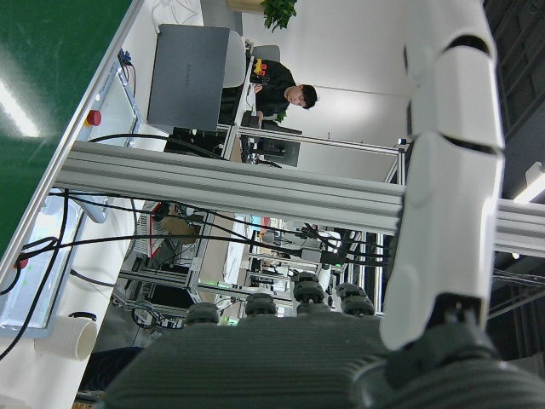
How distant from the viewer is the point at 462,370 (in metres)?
0.07

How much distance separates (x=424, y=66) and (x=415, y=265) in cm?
5.1

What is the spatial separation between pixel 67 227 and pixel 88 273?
0.23 metres

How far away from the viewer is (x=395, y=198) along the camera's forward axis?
48.7 cm

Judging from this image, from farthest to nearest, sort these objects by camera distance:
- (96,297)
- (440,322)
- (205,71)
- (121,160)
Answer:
(205,71), (96,297), (121,160), (440,322)

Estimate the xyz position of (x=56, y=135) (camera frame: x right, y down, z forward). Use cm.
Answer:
(-19.3, -6.4, 35.0)

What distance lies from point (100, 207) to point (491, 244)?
834 millimetres

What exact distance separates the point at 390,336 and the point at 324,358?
0.02 meters

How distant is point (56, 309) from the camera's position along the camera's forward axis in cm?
83.2

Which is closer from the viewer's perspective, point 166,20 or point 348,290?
point 348,290

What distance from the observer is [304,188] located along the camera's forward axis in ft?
1.62

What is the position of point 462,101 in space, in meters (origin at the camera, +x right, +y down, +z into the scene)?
(0.042, -0.023, 0.087)

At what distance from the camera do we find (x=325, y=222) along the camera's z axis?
49.5cm

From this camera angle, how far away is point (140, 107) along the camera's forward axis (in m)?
1.17

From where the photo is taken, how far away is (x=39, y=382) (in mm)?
858

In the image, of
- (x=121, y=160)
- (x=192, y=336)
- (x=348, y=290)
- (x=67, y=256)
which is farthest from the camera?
(x=67, y=256)

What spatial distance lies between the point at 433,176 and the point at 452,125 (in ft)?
0.04

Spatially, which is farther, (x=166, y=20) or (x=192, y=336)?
(x=166, y=20)

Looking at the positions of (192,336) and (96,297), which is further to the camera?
(96,297)

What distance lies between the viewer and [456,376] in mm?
70

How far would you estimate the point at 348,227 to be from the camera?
1.618 feet

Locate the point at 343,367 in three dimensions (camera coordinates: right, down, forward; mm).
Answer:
(15, 35, 87)

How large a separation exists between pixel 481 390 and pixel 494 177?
41 millimetres
